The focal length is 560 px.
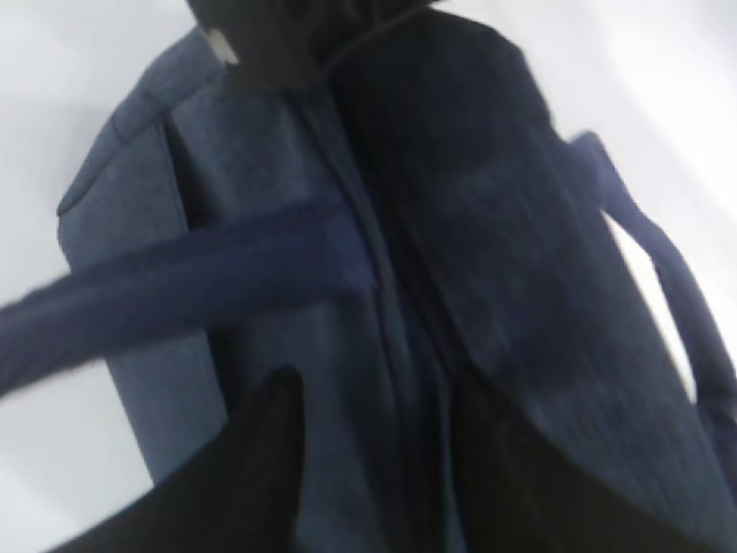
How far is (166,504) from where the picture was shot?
2.79 inches

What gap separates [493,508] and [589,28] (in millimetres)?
365

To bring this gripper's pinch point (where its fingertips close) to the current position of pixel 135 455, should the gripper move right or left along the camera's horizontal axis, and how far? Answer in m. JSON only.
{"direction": "left", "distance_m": 0.103}

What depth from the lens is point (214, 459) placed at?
82mm

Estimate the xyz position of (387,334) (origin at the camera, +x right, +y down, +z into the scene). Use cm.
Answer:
(0.4, 1.5, 11.0)

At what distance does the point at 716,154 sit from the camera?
41.1 cm

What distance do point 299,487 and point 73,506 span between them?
0.180m

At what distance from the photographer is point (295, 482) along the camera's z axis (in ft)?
0.334

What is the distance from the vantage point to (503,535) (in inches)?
3.01

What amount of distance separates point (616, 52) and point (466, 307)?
338mm

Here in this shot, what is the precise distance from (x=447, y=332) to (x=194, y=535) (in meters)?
0.062

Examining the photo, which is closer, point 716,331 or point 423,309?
point 423,309

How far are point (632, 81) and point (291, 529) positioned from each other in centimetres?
38.0

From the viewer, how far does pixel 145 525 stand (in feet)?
0.215

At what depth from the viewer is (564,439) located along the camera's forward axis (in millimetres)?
115

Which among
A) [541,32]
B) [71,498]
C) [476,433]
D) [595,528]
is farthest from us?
[541,32]

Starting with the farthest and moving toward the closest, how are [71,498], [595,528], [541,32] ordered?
[541,32], [71,498], [595,528]

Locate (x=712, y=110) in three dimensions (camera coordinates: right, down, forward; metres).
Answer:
(0.248, -0.107, 0.412)

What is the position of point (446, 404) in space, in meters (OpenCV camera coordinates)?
(0.015, 0.029, 0.111)

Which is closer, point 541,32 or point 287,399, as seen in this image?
point 287,399

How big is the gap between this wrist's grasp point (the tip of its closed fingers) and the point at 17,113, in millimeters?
215

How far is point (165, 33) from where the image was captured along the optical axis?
263 millimetres

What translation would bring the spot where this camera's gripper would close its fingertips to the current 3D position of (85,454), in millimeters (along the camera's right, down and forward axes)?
(-121, 47, 120)

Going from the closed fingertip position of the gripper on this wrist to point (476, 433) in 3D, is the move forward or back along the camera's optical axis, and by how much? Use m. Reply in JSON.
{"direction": "back", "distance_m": 0.027}

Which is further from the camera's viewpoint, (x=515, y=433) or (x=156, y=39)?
(x=156, y=39)

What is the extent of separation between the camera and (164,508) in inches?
2.74
